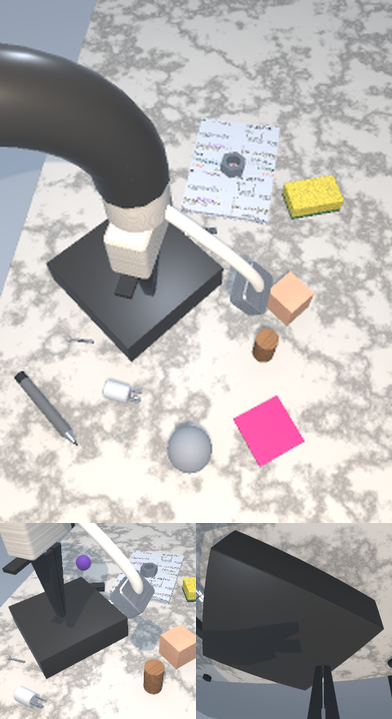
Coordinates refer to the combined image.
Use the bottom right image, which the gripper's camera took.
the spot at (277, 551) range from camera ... 17.2 centimeters
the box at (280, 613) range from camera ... 17.1 centimeters
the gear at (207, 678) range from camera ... 42.9 centimeters
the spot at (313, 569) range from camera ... 18.0 centimeters
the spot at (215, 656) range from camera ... 25.1 centimeters
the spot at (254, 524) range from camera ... 16.0 centimeters
